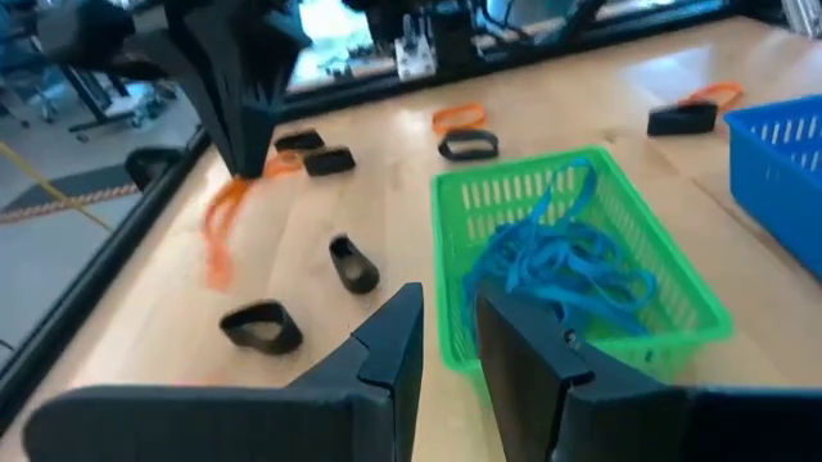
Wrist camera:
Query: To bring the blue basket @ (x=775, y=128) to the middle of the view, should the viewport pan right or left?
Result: Right
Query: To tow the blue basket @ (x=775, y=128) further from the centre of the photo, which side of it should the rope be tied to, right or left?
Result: Right
